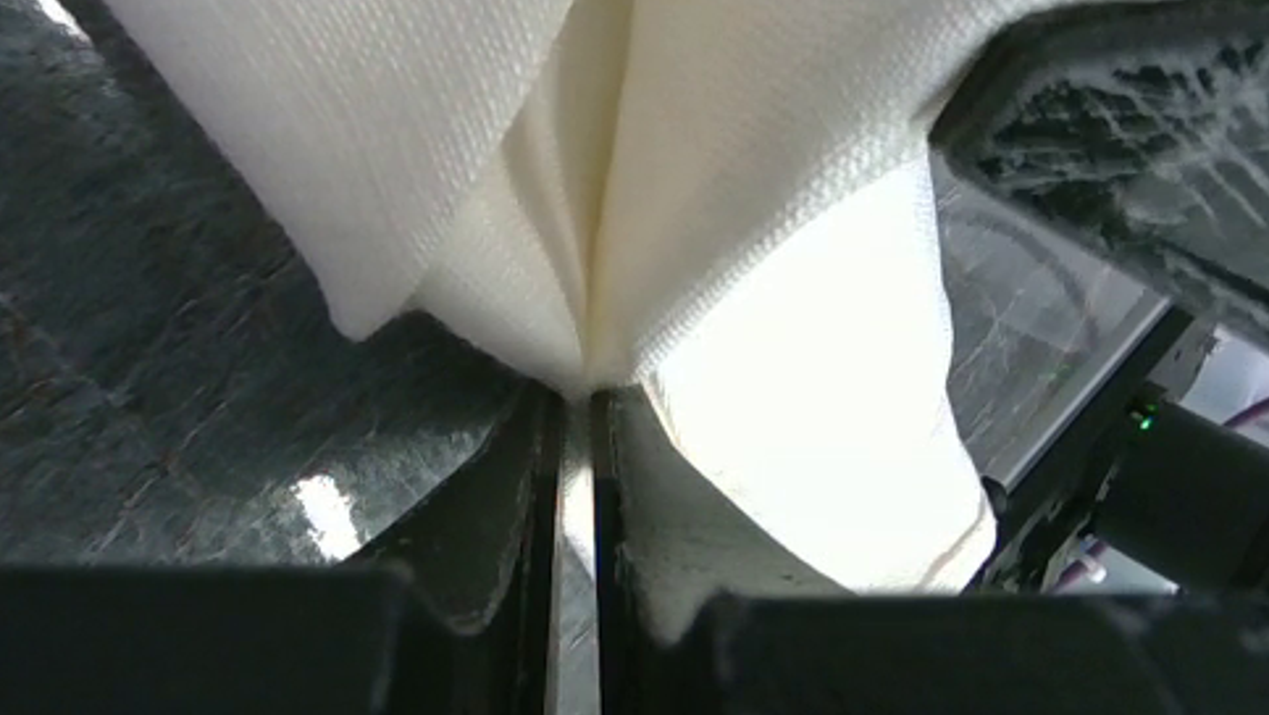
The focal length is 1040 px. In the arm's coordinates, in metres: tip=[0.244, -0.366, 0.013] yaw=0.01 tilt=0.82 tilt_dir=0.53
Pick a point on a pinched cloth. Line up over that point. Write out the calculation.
Pinched cloth: pixel (602, 101)
Going straight down, the gripper lands at: (550, 372)
Offset right in the picture: about -0.003 m
Offset up in the picture: about 0.047 m
Picture right, in the arm's axes = (cos(yaw), sin(yaw)) = (cos(0.01), sin(0.01)) = (1.000, 0.010)
Picture up, in the arm's axes = (-sin(yaw), cos(yaw)) = (-0.010, 1.000)
Move = offset right * picture right + offset up * picture up = -0.003 * (1.000, 0.010) + 0.047 * (-0.010, 1.000) = (-0.003, 0.047) m
Target = tip + move = (0.244, -0.366) + (-0.003, 0.047) = (0.241, -0.319) m
Distance to move = sqrt((-0.003)^2 + 0.047^2) = 0.047 m
Lined up already (within 0.02 m)? 0.047 >= 0.02, so no
